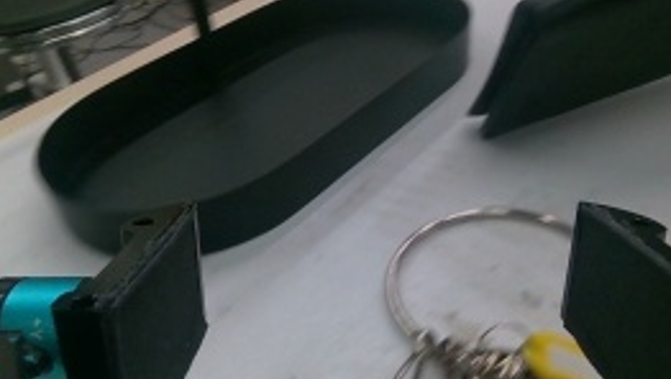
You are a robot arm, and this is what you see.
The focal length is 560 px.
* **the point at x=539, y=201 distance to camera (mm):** 257
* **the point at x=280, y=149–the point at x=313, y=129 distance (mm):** 27
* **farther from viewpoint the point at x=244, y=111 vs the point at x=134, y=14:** point at x=134, y=14
